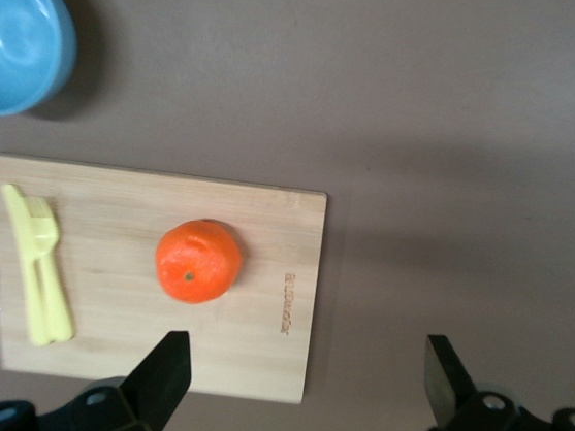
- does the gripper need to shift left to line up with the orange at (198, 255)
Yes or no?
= Yes
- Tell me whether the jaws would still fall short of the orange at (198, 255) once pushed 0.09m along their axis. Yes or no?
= Yes
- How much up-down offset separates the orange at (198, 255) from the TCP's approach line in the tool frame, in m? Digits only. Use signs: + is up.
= 0.004
